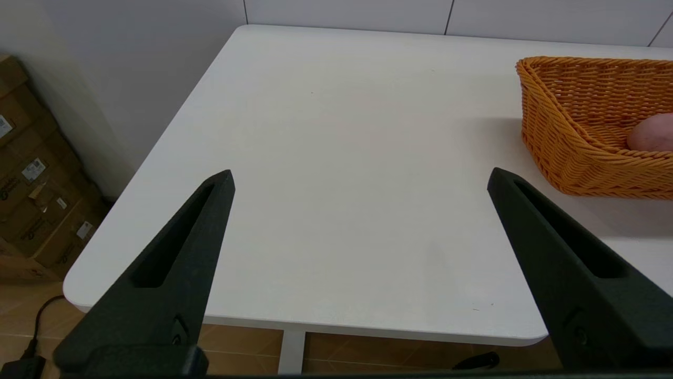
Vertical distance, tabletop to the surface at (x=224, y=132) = 0 centimetres
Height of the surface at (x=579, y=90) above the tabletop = 5 centimetres
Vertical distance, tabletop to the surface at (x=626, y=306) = 21 centimetres
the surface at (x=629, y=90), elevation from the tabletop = 5 centimetres
